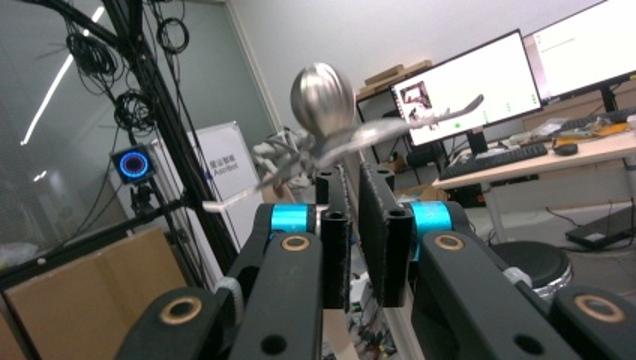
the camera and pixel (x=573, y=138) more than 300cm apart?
No
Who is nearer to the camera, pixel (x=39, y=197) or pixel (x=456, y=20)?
Pixel (x=39, y=197)
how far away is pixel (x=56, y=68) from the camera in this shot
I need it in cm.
Around 240cm
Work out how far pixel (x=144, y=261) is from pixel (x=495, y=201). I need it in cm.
Around 199cm
